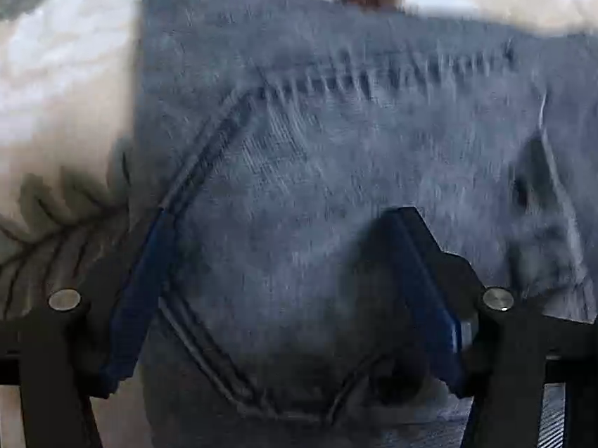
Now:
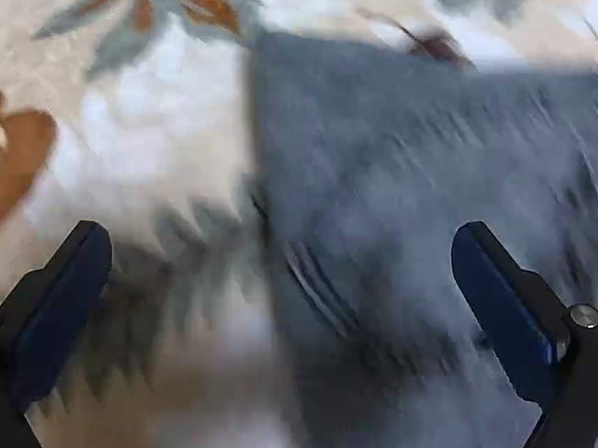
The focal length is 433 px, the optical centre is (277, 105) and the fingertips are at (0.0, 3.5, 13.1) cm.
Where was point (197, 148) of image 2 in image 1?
[74, 104]
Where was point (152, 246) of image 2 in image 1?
[14, 218]
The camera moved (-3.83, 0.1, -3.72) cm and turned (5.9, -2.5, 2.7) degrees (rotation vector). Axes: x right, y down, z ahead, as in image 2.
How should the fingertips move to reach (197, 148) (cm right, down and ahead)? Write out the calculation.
Match in image 1: (74, 104)
Lens distortion: too large to triangulate
Depth ~ 21.0 cm
Right of the camera = (x - centre x) * depth / focal length = (197 - 277) * 21.0 / 433 = -3.9 cm
Down from the camera = (y - centre y) * depth / focal length = (148 - 105) * 21.0 / 433 = 2.1 cm
Offset = (right, down, depth) - fingertips = (-3.9, 2.1, 21.0) - (0.0, 3.5, 13.1) = (-3.9, -1.4, 7.9) cm
Between the fingers? no
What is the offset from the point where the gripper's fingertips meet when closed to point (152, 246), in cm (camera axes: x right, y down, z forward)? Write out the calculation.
Match in image 1: (14, 218)
Lens distortion: too large to triangulate
Depth ~ 17.8 cm
Right of the camera ~ -5.5 cm
Down from the camera ~ 6.2 cm
Offset = (right, down, depth) - fingertips = (-5.5, 6.2, 17.8) - (0.0, 3.5, 13.1) = (-5.5, 2.7, 4.7) cm
Between the fingers? no
